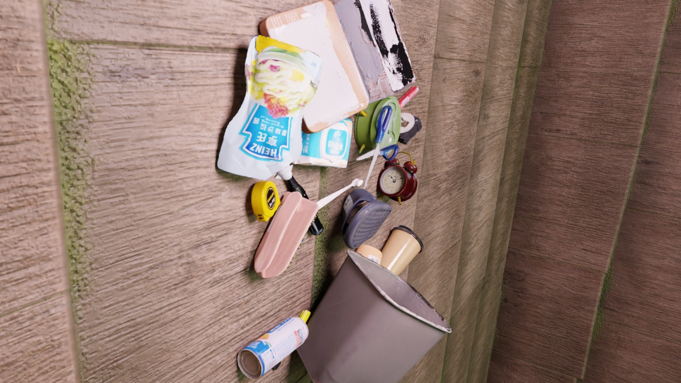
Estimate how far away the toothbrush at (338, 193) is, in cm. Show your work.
Edge pixels: (317, 205), (363, 180)
True size across the line of sight ~ 10.3 cm
Size in the image = sqrt((363 - 317)**2 + (205 - 180)**2) = 52 px
Focal length ~ 490 px
Distance = focal length * true size / size in the image = 490 * 10.3 / 52 = 97.1 cm
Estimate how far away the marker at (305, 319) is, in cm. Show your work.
Edge pixels: (308, 310), (271, 369)
True size across the line of sight ~ 13.2 cm
Size in the image = sqrt((308 - 271)**2 + (369 - 310)**2) = 70 px
Distance = focal length * true size / size in the image = 490 * 13.2 / 70 = 92.4 cm
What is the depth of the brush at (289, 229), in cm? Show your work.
Edge pixels: (304, 197), (261, 276)
True size across the line of sight ~ 14.5 cm
Size in the image = sqrt((304 - 261)**2 + (276 - 197)**2) = 90 px
Distance = focal length * true size / size in the image = 490 * 14.5 / 90 = 78.9 cm
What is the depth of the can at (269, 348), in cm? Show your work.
Edge pixels: (237, 365), (310, 313)
True size across the line of sight ~ 15.4 cm
Size in the image = sqrt((310 - 237)**2 + (365 - 313)**2) = 90 px
Distance = focal length * true size / size in the image = 490 * 15.4 / 90 = 83.8 cm
